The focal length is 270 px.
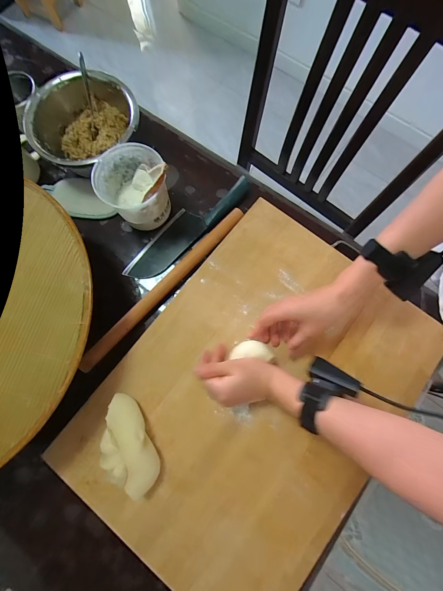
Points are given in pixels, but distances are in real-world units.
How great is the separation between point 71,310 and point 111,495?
286mm

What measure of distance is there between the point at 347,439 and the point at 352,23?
25.81 inches

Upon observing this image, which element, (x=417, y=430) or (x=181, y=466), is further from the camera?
(x=181, y=466)

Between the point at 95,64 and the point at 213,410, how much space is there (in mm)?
2085

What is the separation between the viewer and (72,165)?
454 mm

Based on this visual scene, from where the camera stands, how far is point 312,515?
1.298 ft

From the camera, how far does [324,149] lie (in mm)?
684

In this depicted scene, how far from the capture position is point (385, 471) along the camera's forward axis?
0.267 m

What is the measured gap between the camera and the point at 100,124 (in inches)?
20.22

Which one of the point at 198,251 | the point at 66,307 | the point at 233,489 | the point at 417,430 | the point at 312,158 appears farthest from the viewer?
the point at 312,158

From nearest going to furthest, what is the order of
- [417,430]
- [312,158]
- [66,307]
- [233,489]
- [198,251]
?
[417,430] → [66,307] → [233,489] → [198,251] → [312,158]

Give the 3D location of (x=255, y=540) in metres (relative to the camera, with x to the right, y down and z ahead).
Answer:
(0.049, 0.352, 0.385)

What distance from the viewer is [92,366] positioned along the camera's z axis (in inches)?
17.54

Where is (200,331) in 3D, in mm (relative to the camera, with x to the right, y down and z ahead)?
(-36, 62, 455)

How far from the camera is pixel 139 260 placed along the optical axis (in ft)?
1.645

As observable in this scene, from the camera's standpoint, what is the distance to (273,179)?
0.819 metres

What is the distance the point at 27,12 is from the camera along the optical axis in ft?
5.374

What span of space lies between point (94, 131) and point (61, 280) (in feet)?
1.117

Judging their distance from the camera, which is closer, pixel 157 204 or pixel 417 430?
pixel 417 430

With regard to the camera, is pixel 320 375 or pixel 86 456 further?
pixel 86 456

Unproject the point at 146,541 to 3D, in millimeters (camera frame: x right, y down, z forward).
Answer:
(-108, 356, 387)

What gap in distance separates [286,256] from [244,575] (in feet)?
1.588

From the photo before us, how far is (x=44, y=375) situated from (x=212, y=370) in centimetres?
21.3
